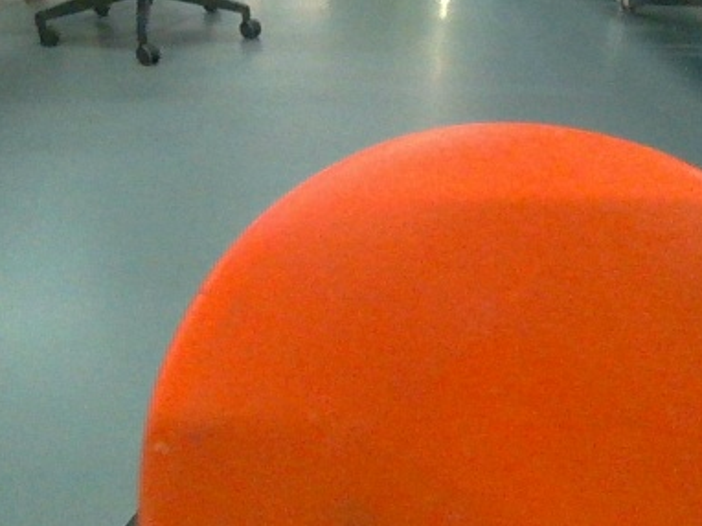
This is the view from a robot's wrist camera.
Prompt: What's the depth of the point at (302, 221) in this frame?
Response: 3.4in.

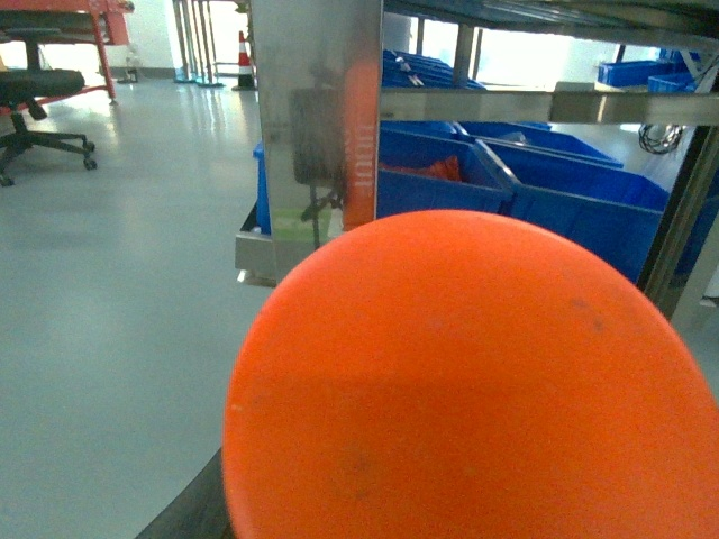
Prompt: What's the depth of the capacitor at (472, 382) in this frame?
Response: 2.6in.

